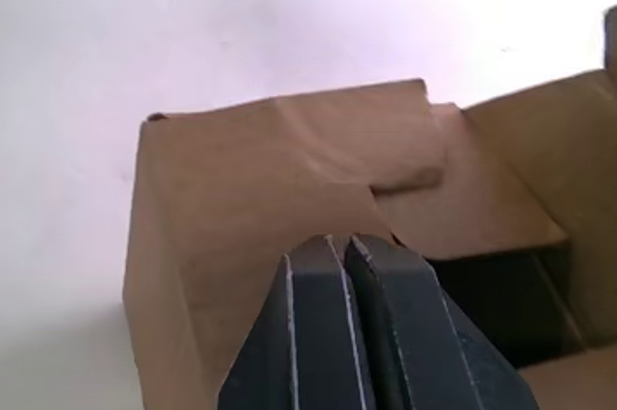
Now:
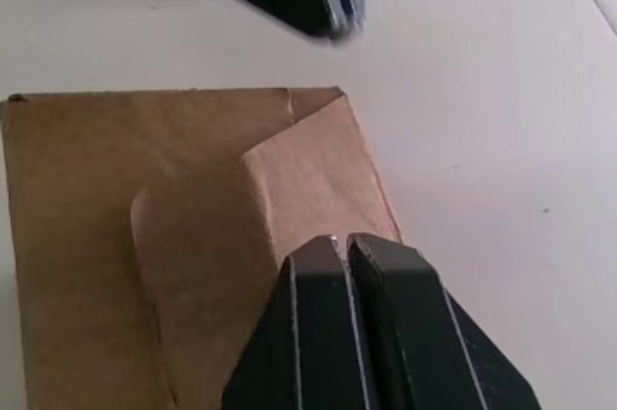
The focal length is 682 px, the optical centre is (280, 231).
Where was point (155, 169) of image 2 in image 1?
[289, 184]
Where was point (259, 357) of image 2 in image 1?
on the gripper
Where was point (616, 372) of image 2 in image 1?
out of view
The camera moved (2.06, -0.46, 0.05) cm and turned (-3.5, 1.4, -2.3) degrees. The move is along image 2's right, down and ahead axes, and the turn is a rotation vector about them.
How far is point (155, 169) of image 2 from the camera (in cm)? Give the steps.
Match in image 1: (289, 184)
Lens distortion: small
With the camera's turn undone = (289, 184) rotated by (3.5, -1.4, 2.3) degrees = (275, 142)
Disparity in x = 275 - 155 = 120 px
Pixels from centre = 275 - 280 = -5 px
Depth = (focal length · move right - pixels from centre · move ahead) / disparity = (682 · 2.06 - (-5) · 0.05) / 120 = (1404.92 - (-0.25)) / 120 = 1405.17 / 120 = 11.7 cm
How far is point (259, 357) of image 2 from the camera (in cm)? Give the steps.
Match in image 1: it moves with the camera, so can't triangulate
Estimated depth ≈ 7.2 cm
